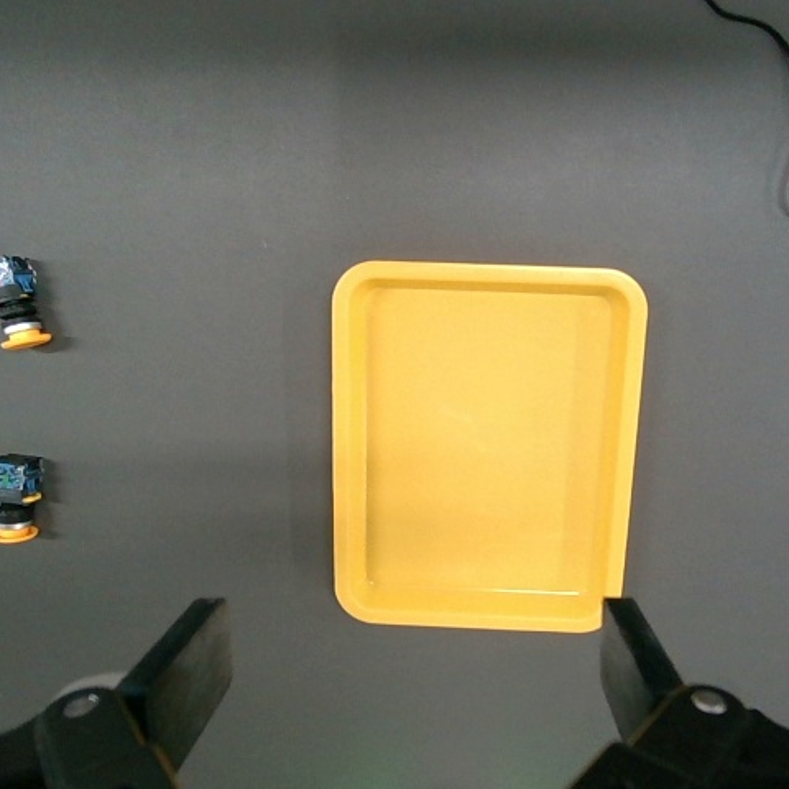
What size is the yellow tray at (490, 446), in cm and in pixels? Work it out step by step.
Actual size ≈ 33.3 cm
Edge pixels: (478, 628), (491, 265)
Size in pixels = sqrt((491 - 478)^2 + (628 - 265)^2) = 363 px
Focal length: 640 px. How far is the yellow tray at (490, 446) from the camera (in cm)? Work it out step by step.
Depth = focal length * actual size / size in pixels = 640 * 33.3 / 363 = 58.7 cm
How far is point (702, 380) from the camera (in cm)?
56.4
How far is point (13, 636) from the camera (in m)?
0.647
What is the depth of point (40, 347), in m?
0.586
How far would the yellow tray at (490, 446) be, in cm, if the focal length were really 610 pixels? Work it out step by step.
Depth = focal length * actual size / size in pixels = 610 * 33.3 / 363 = 56.0 cm
